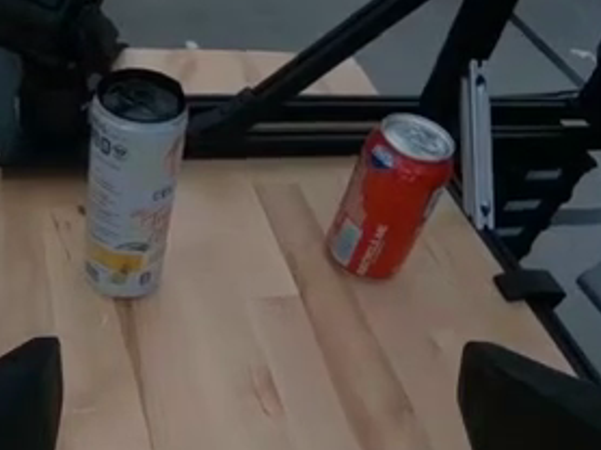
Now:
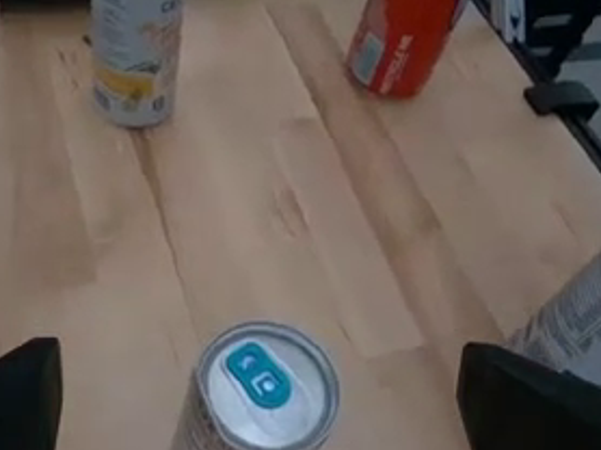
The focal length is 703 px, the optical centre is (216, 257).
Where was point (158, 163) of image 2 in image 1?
[141, 336]
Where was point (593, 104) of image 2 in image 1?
[560, 294]
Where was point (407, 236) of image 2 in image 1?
[380, 420]
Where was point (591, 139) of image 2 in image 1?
[557, 326]
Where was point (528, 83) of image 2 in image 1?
[498, 269]
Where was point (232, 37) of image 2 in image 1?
[220, 213]
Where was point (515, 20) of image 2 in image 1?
[485, 209]
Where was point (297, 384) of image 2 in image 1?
out of view
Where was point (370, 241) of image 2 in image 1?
[344, 423]
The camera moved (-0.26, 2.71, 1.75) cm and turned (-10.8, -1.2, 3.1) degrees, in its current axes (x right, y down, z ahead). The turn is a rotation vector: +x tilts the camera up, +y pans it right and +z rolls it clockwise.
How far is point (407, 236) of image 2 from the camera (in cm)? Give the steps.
Same point in image 1: (380, 420)
Lens distortion: small
Without the rotation = (380, 420) rotated by (10.8, 1.2, -3.1) degrees = (396, 276)
Parallax in y = 276 - 236 = 40 px
Pixels from centre = 276 - 257 = 19 px
Depth = (focal length × move down - pixels from centre × move ahead) / parallax = (703 × 2.71 - 19 × 1.75) / 40 = (1905.13 - 33.25) / 40 = 1871.88 / 40 = 46.8 cm
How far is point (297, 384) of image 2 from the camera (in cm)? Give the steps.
Same point in image 1: out of view, so can't triangulate
Depth by eye ≈ 24.6 cm
